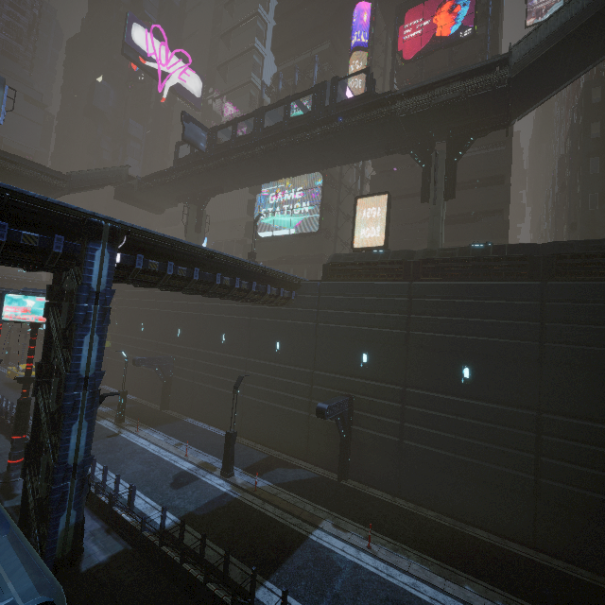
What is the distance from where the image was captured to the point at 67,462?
10172 mm

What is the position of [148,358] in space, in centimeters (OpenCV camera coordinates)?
(-1324, 485, 2608)

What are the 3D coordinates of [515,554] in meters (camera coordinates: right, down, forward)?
(9.14, 10.81, 12.98)

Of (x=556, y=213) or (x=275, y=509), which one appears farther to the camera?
(x=556, y=213)

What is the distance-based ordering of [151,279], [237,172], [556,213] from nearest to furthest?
[151,279]
[237,172]
[556,213]

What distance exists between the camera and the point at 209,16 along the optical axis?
57250 mm

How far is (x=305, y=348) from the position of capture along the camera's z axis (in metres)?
20.9

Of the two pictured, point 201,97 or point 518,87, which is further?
point 201,97

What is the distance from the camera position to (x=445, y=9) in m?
26.9

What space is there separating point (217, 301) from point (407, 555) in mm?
20556

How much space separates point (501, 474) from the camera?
46.5 feet

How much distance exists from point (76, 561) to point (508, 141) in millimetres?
37722

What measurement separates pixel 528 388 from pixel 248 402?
17.5 metres

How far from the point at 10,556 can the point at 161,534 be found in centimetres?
459

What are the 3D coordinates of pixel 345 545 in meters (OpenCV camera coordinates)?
(1.79, 10.15, 12.62)

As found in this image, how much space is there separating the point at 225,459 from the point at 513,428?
49.0 feet

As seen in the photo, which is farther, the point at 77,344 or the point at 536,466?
the point at 536,466

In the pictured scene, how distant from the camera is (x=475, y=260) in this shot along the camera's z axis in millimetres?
16172

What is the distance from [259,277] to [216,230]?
118 feet

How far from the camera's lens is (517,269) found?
15.0 m

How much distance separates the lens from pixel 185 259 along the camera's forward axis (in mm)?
13539

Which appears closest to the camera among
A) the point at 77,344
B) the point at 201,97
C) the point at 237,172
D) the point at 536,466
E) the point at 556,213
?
the point at 77,344

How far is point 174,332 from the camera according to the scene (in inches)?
1139
